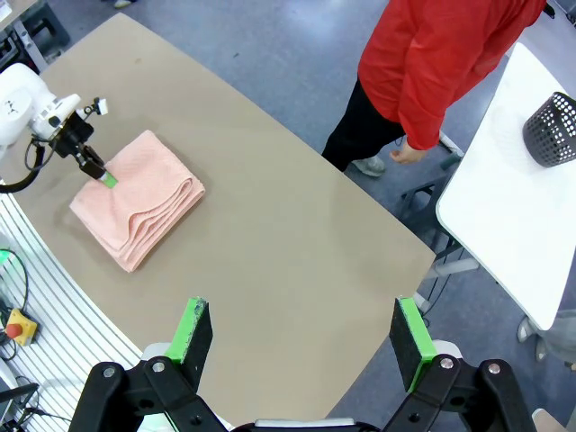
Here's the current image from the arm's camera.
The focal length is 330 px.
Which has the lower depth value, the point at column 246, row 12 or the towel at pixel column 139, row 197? That's the towel at pixel column 139, row 197.
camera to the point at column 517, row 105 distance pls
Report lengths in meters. The point at column 517, row 105 sits about 0.972 m away.
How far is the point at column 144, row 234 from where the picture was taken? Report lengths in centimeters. The point at column 144, row 234 sits about 61.9 cm away.
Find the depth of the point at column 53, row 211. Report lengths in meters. Roughly 0.631 m.
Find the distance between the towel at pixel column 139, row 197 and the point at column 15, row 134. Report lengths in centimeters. My estimate is 29.2 cm.
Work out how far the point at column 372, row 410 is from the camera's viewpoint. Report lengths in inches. Looks like 60.3 in.
